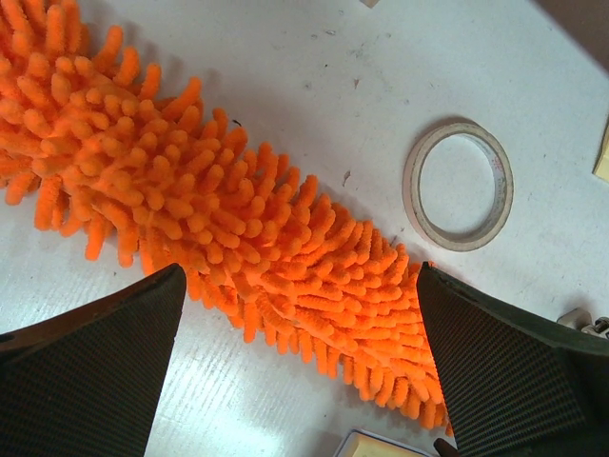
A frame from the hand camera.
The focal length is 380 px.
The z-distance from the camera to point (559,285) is 31.6 cm.
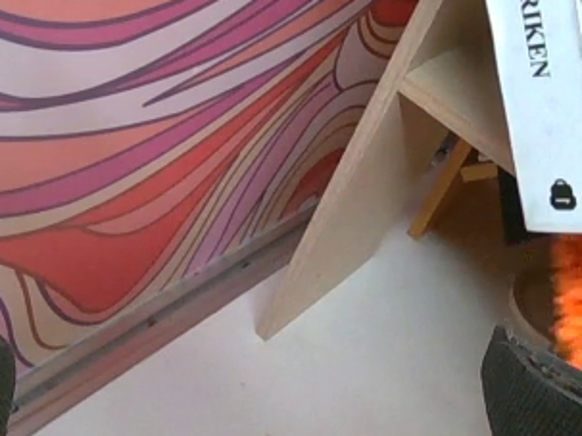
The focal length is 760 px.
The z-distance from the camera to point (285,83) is 55.6 cm.
